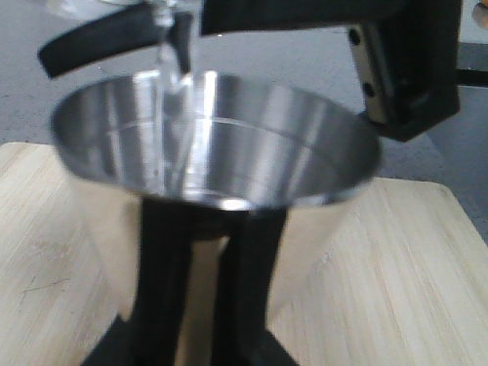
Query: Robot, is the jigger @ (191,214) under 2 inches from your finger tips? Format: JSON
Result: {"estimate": false}
